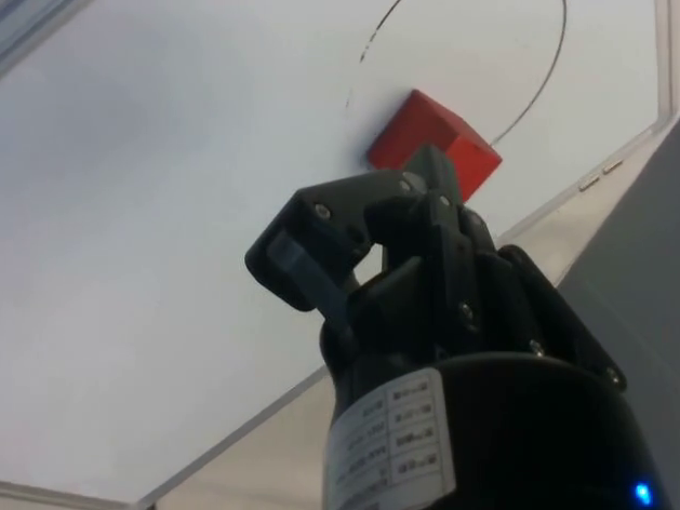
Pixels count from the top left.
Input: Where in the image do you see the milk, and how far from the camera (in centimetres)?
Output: I don't see any milk in this image.
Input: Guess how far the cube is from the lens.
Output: 36.3 cm from the camera.
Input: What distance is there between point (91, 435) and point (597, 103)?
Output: ~44.6 cm
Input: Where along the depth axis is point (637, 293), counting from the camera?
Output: I'd say 62.6 cm.
